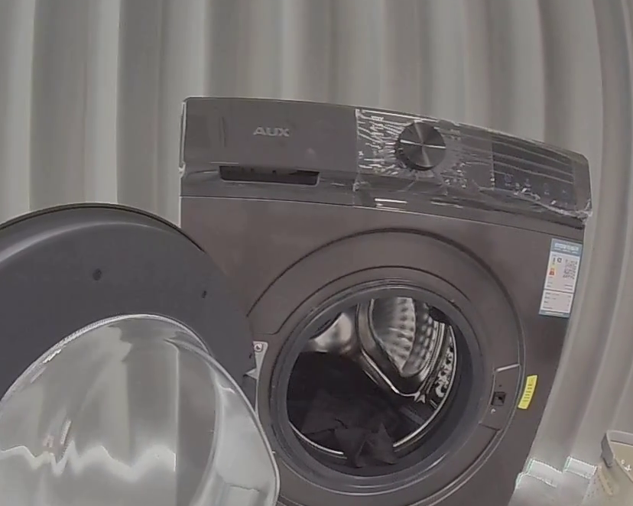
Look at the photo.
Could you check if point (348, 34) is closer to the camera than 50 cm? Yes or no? No
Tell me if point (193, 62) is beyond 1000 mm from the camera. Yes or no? No
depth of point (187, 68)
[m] It's roughly 0.842 m from the lens.
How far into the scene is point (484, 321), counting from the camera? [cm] Close to 57.4 cm.
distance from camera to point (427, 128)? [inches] 20.5 in, roughly.
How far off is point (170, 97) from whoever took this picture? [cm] Point (170, 97) sits about 85.1 cm away.
